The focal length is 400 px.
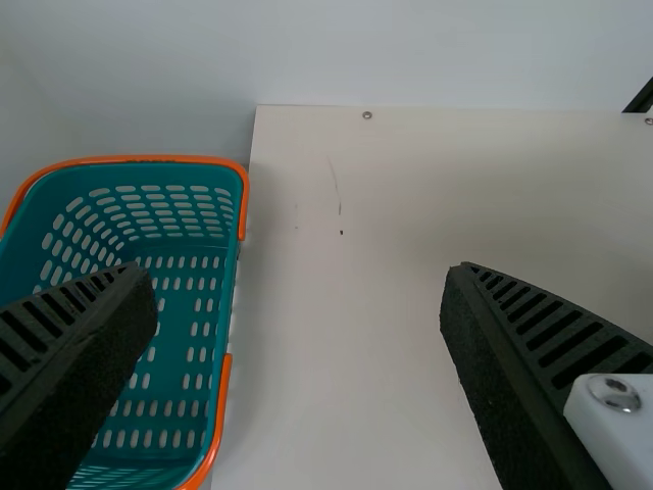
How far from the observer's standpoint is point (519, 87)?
583mm

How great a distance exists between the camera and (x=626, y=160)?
0.566 meters

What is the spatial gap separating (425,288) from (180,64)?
0.451 metres

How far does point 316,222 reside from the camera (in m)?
0.514

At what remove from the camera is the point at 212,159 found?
0.506 m

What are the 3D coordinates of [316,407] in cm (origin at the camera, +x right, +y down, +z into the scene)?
(-1.0, 17.3, 40.5)

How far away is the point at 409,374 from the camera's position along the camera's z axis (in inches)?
16.64

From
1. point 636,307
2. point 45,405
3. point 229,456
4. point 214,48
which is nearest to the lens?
point 45,405

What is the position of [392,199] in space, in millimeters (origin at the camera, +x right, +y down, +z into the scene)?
(88, -52, 532)

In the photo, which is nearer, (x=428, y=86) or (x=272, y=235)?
(x=272, y=235)

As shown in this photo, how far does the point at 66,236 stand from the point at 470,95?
0.600 metres

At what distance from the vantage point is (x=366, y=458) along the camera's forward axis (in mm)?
384

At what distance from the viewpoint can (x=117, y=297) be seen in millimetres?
95

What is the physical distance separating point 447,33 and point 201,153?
1.462ft

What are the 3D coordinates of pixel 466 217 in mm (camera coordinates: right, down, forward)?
(183, -27, 519)

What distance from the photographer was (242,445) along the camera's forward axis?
0.388 metres

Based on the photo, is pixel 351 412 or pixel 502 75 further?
pixel 502 75

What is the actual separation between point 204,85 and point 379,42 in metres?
0.259

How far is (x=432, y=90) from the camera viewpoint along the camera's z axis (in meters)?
0.590

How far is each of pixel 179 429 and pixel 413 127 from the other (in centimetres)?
53.1

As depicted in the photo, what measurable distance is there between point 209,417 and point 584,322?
325mm

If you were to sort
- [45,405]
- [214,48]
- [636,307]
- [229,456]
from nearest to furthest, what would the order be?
[45,405] → [229,456] → [636,307] → [214,48]
